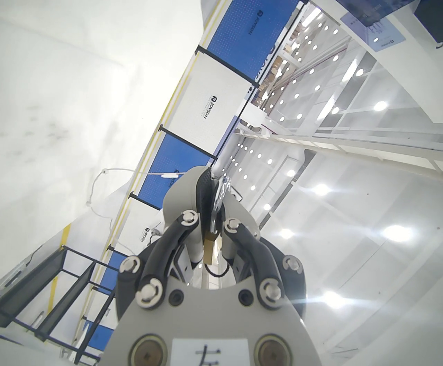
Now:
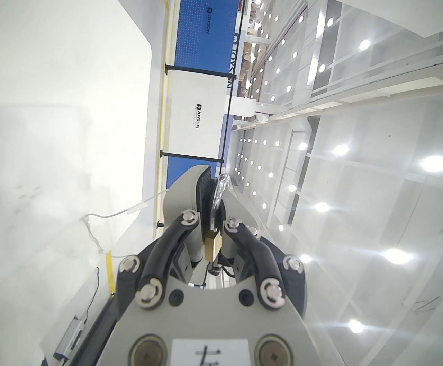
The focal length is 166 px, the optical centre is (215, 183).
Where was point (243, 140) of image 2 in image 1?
[240, 145]
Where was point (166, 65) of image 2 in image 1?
[199, 46]
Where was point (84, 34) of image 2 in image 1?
[161, 6]
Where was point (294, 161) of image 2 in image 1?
[278, 183]
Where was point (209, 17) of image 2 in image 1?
[257, 19]
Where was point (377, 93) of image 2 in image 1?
[372, 152]
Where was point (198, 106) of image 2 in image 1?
[213, 98]
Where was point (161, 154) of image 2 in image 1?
[160, 128]
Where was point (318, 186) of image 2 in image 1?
[290, 213]
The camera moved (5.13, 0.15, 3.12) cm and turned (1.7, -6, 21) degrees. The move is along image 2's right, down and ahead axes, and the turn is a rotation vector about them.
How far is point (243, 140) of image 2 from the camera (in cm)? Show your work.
Match in image 1: (240, 145)
Lens distortion: small
Without the rotation = (240, 145) rotated by (-1.7, 6, -21) degrees = (243, 140)
Disparity in x = 243 − 243 = 0 px, too small to triangulate
Depth ≈ 1118.7 cm
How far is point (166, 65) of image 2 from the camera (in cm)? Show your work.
Match in image 1: (199, 46)
Lens distortion: too large to triangulate
Depth ≈ 258.3 cm
